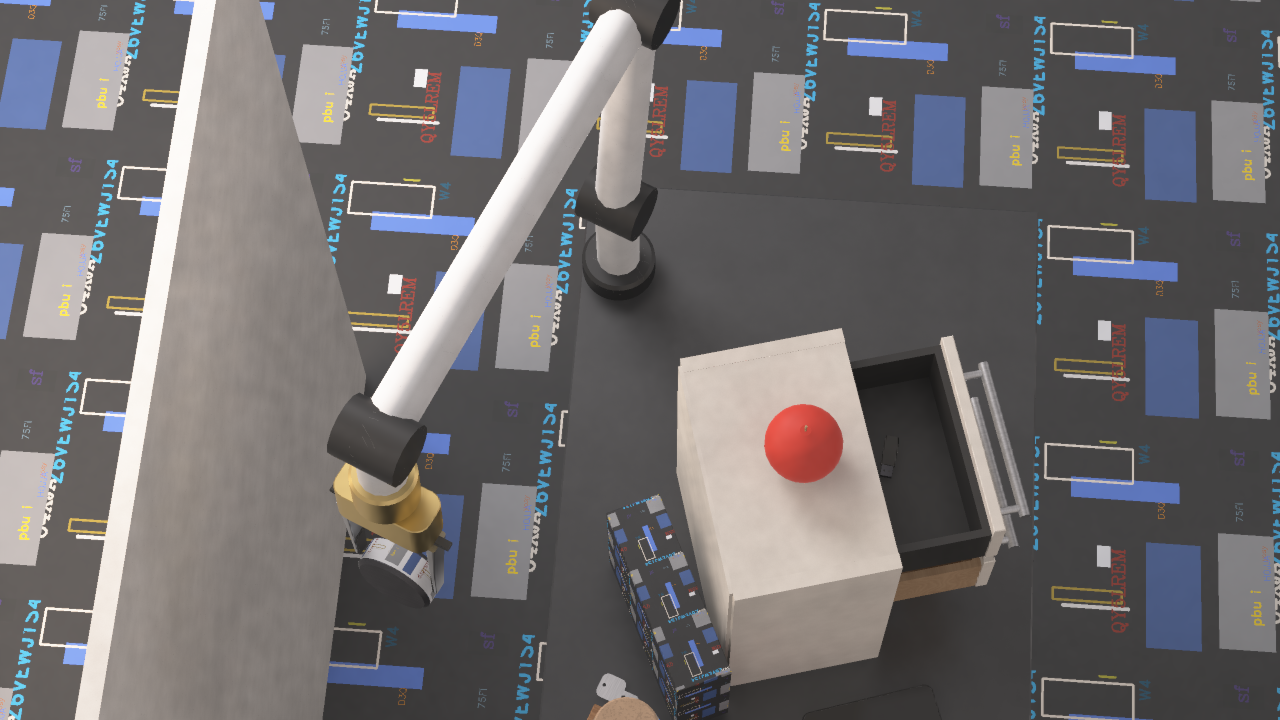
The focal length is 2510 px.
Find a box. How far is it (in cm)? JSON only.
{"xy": [668, 611], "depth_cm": 254.7}
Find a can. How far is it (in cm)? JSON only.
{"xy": [397, 573], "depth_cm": 252.7}
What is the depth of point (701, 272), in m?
2.870
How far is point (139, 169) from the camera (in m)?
3.678
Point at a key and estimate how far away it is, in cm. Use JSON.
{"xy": [612, 688], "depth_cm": 267.7}
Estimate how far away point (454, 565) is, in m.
3.436
